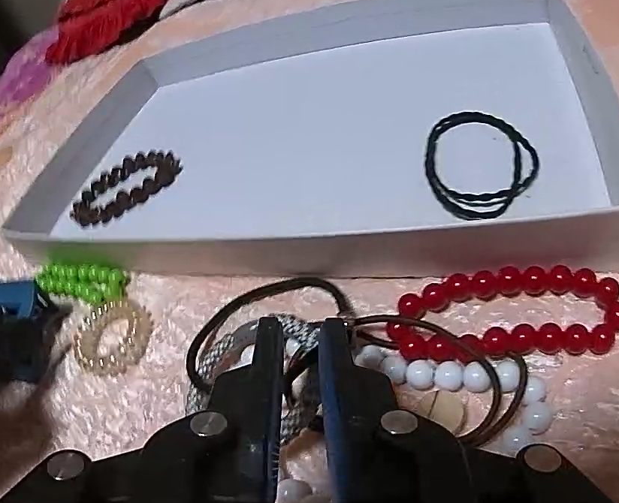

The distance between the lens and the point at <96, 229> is 27 cm.
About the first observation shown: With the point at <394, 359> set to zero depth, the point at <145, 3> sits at 38 cm.
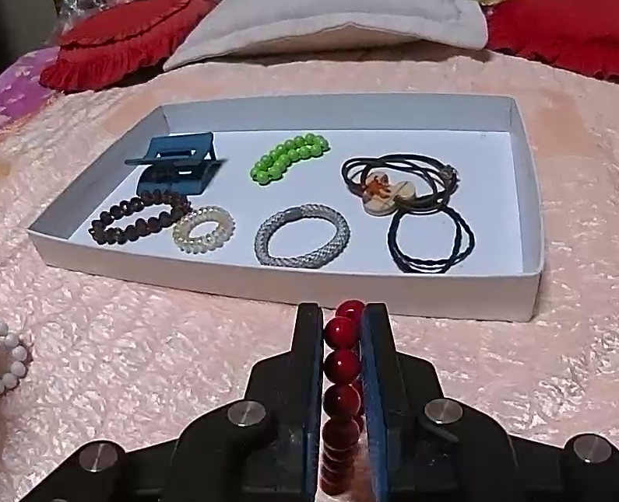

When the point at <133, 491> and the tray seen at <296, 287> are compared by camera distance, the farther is the tray seen at <296, 287>.
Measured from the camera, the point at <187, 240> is 31 cm away.
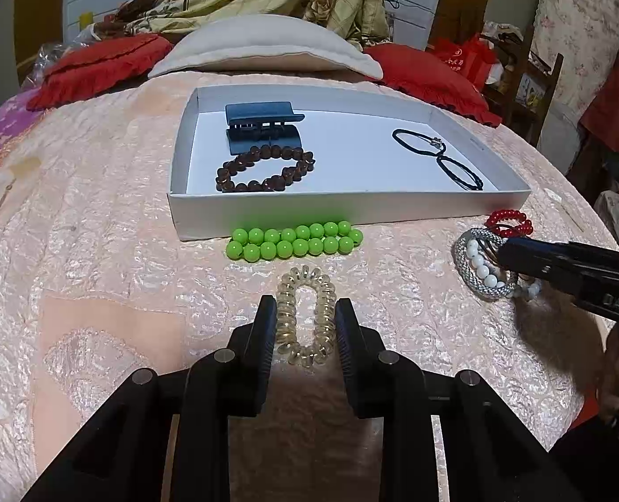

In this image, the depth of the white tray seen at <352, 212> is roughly 16 cm.
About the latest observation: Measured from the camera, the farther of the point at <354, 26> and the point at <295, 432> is the point at <354, 26>.
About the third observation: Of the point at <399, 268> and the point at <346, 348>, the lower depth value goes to the point at <346, 348>.
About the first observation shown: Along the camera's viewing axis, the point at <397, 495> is 7 cm out.
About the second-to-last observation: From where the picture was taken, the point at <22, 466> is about 20 cm away.
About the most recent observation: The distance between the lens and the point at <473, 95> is 47 cm.
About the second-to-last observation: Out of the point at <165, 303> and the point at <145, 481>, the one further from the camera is the point at <165, 303>.
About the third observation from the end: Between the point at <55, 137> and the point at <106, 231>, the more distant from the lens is the point at <55, 137>.
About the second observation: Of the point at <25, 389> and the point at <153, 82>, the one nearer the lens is the point at <25, 389>.
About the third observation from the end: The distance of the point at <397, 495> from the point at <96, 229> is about 25 cm.
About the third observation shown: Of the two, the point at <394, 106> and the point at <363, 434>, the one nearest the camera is the point at <363, 434>.
